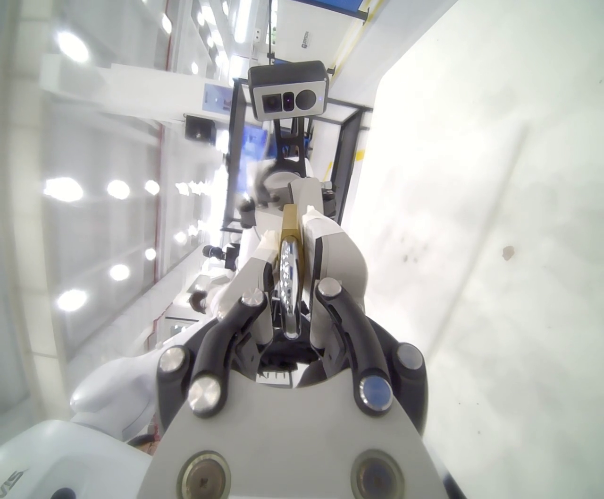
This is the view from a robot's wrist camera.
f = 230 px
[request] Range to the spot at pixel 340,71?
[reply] 390.3 cm
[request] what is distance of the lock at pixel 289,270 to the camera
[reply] 10.7 cm
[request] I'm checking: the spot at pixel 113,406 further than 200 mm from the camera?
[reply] yep
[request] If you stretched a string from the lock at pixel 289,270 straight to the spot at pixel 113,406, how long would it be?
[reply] 47.3 cm
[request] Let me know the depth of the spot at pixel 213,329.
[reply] 7.9 cm
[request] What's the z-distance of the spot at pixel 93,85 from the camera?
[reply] 288.1 cm
